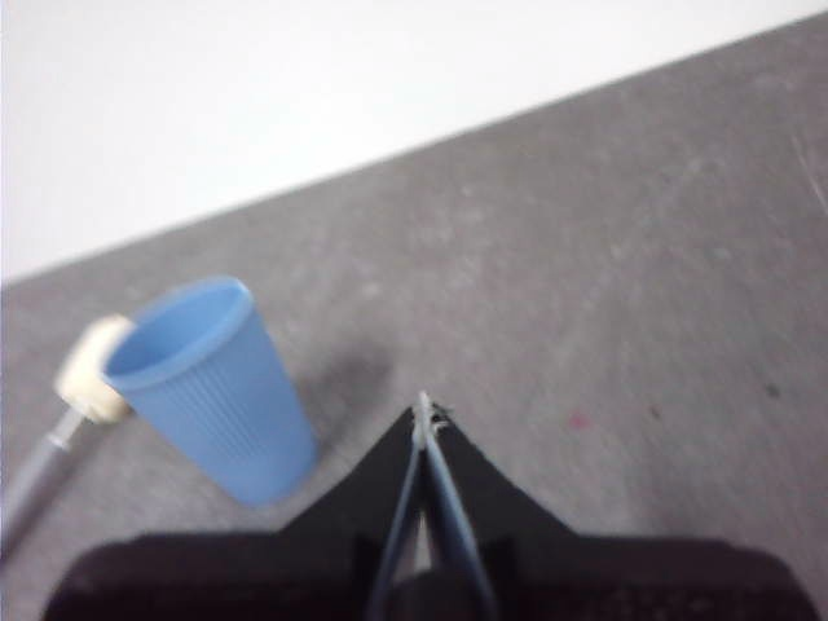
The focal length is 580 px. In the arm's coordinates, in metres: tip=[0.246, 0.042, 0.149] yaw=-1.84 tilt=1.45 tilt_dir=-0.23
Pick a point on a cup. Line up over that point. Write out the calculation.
Cup: pixel (214, 386)
Going straight down, the gripper lands: below the image
Offset right in the image ~ -0.120 m
Offset up in the image ~ 0.124 m
Image right, in the arm's axes = (cos(yaw), sin(yaw)) = (cos(-1.84), sin(-1.84)) = (-0.266, -0.964)
Image up, in the arm's axes = (-sin(yaw), cos(yaw)) = (0.964, -0.266)
Move = offset right * image right + offset up * image up = -0.120 * (-0.266, -0.964) + 0.124 * (0.964, -0.266) = (0.151, 0.083) m
Goal = tip + move = (0.246, 0.042) + (0.151, 0.083) = (0.397, 0.125) m
Distance to move = sqrt(0.151**2 + 0.083**2) = 0.172 m
Lined up to begin with (within 0.02 m)? 0.172 >= 0.02, so no
